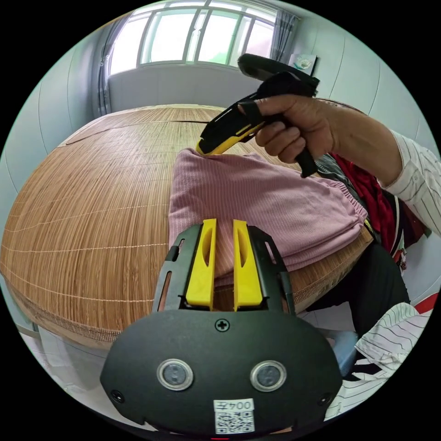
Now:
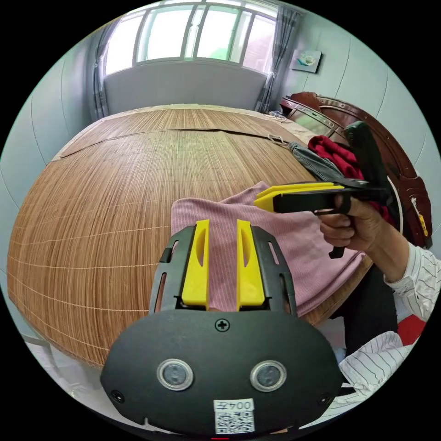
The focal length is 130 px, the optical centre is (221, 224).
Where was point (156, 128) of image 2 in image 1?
[159, 120]
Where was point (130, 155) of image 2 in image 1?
[135, 137]
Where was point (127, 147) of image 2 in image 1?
[132, 133]
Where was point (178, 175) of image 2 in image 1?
[179, 149]
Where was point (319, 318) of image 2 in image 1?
[326, 274]
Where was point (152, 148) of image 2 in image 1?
[156, 132]
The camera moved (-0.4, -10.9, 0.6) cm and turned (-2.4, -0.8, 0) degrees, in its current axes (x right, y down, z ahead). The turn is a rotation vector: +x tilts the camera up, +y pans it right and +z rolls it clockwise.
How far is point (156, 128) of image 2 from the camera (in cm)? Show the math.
Same point in image 1: (159, 120)
Lens distortion: too large to triangulate
Depth ≈ 51.8 cm
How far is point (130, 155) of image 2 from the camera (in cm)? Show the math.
Same point in image 1: (135, 137)
Lens distortion: too large to triangulate
Depth ≈ 36.2 cm
